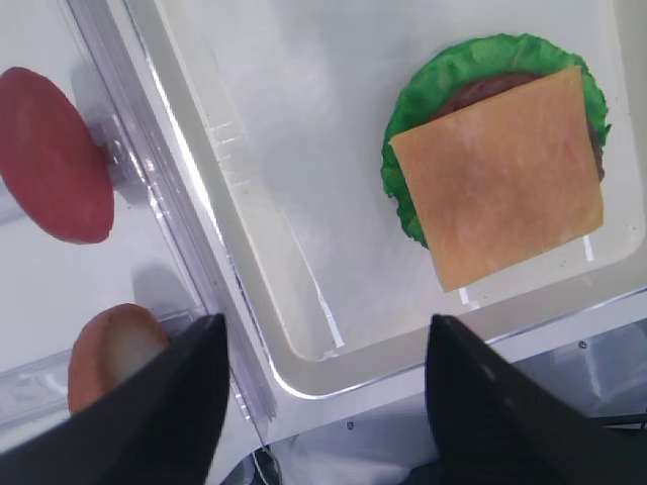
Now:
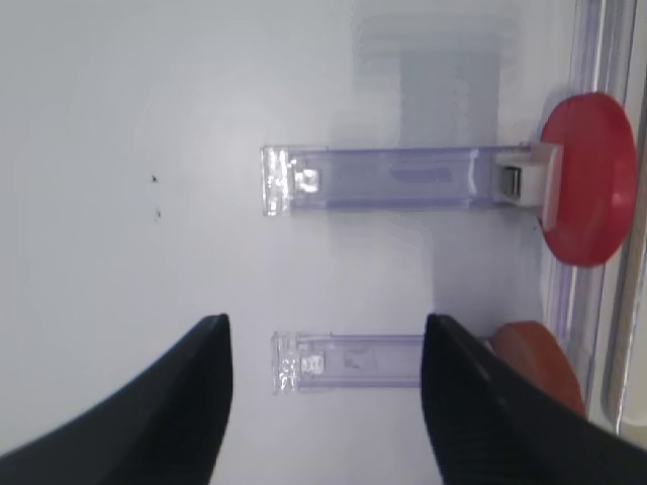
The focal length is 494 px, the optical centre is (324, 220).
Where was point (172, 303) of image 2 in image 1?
out of view
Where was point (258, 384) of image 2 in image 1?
out of view
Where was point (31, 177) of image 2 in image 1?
out of view
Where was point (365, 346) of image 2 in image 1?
[26, 375]
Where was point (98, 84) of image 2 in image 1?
out of view
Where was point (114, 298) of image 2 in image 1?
out of view
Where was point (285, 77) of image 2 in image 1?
out of view
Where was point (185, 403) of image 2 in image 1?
on the gripper
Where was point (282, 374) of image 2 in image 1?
out of view
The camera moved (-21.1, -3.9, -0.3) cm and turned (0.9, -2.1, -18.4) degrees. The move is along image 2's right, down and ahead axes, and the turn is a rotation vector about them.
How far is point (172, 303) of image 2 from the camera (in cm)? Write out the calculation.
Match in image 1: out of view, so can't triangulate
Depth by eye ≈ 30.0 cm
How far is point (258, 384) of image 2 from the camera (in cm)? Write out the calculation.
Match in image 1: out of view, so can't triangulate
Depth by eye ≈ 31.1 cm
